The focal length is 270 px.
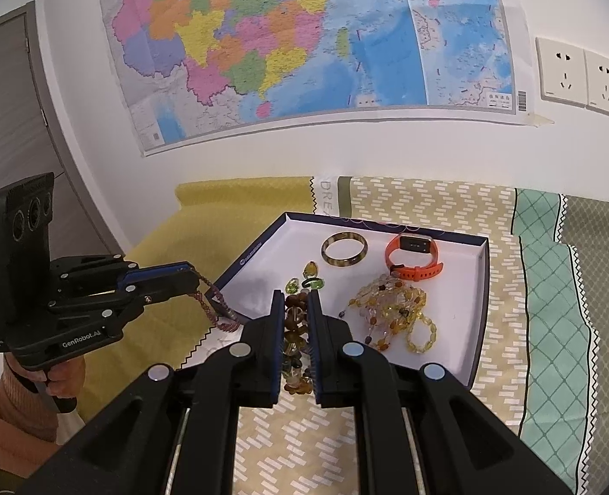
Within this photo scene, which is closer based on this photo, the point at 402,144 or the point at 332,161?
the point at 402,144

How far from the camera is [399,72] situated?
0.945ft

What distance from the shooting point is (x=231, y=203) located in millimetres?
564

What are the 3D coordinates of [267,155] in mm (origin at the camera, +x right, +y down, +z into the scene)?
(-71, -177, 488)

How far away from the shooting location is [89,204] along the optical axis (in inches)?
42.90

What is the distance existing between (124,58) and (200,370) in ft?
2.69

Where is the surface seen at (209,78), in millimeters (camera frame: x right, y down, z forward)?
(-186, -330, 420)

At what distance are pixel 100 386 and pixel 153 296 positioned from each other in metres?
0.25

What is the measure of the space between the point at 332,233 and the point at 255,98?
10.90 inches

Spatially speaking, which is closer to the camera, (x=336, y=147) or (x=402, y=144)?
(x=402, y=144)

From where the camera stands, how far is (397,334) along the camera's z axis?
0.24 metres

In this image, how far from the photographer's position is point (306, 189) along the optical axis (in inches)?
18.32

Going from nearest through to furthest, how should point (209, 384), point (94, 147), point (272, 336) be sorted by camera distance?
point (209, 384) < point (272, 336) < point (94, 147)

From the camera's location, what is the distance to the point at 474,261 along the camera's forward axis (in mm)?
276

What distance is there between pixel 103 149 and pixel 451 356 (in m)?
1.26

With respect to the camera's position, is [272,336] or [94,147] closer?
[272,336]

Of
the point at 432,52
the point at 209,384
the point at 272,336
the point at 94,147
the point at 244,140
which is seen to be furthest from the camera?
the point at 94,147

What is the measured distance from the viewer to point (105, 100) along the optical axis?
24.18 inches

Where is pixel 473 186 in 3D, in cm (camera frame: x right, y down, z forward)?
(24.9, -8.5, 32.4)

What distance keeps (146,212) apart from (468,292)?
1.08 m

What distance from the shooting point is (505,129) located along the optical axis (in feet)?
0.86

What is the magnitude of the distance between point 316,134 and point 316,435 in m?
0.41

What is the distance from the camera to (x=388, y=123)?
347mm
